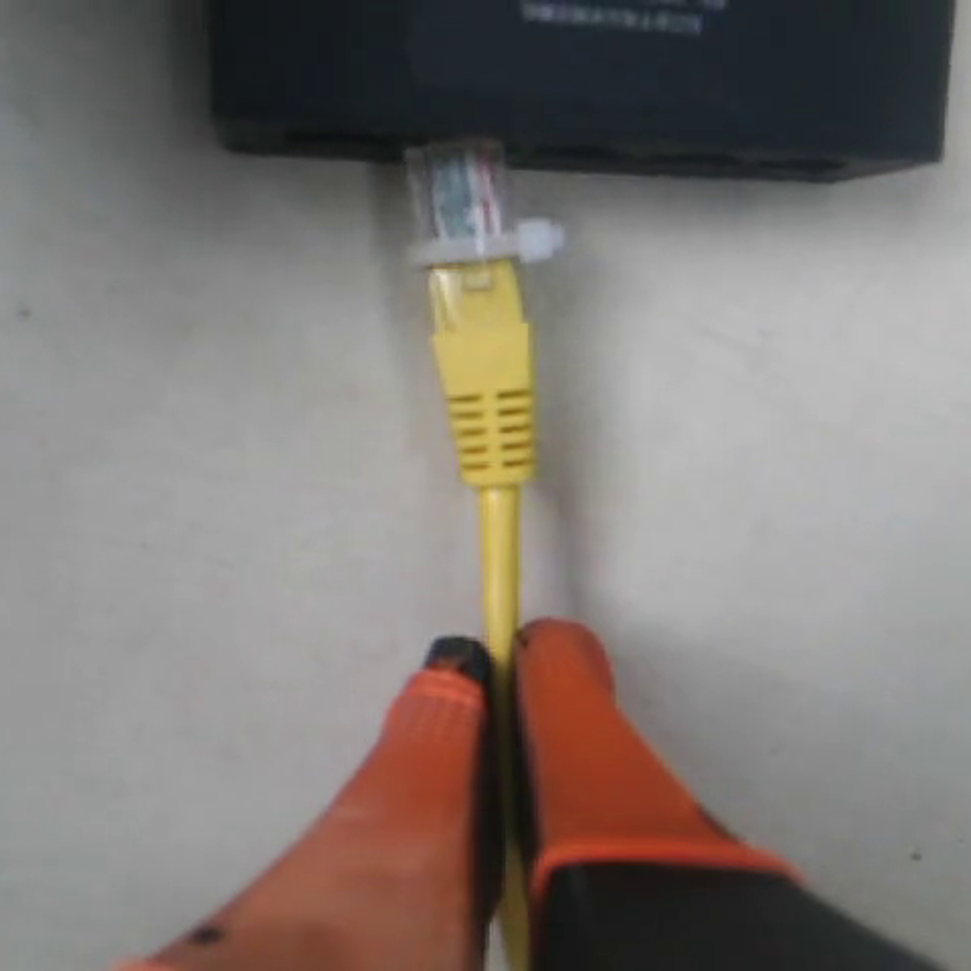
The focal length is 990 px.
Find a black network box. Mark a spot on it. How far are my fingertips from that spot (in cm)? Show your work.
Where the fingertips would meet: pixel (506, 724), depth ≈ 12.0 cm
Black network box: pixel (749, 90), depth ≈ 11.0 cm
Forward = object depth - fingertip depth = 11.0 - 12.0 = -1.0 cm
Right of the fingertips ≈ 2.7 cm
Down from the fingertips ≈ -7.3 cm
Straight-line distance = sqrt(forward^2 + right^2 + down^2) = sqrt((-1.0)^2 + 2.7^2 + (-7.3)^2) = 7.8 cm
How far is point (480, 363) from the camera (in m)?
0.11
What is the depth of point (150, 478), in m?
0.13
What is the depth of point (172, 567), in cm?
12.8
